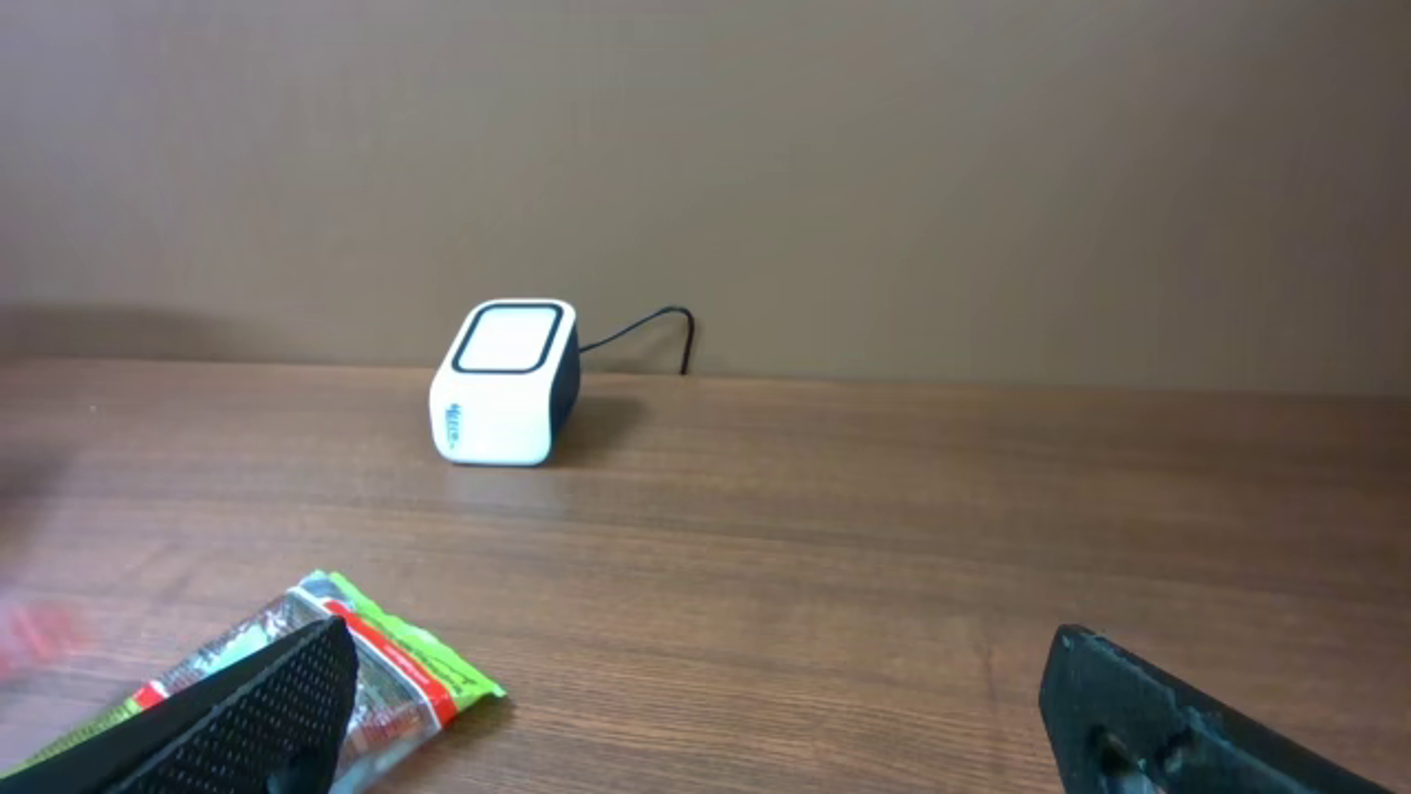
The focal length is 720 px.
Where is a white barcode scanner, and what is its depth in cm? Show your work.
Pixel: (508, 376)
Edge pixels: (433, 381), (578, 381)
Size in pixels = 578 - 433 = 145 px
Physical size ~ 10.3 cm
Depth = focal length * physical size / size in pixels = 720 * 10.3 / 145 = 51.1 cm
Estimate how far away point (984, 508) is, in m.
0.44
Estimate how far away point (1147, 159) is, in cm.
51.0
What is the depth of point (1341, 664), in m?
0.32
